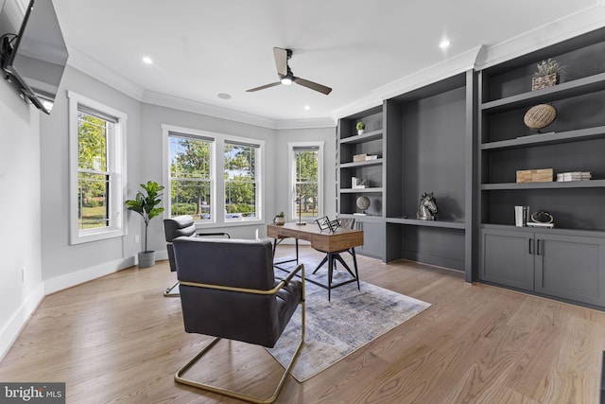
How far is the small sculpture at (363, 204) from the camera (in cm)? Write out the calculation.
Edges: (363, 195), (363, 214)
Actual size ≈ 35.1 cm
Size in the image = 214 − 195 = 19 px
Focal length ≈ 260 px
Depth = focal length × actual size / size in the image = 260 × 35.1 / 19 = 480.3 cm
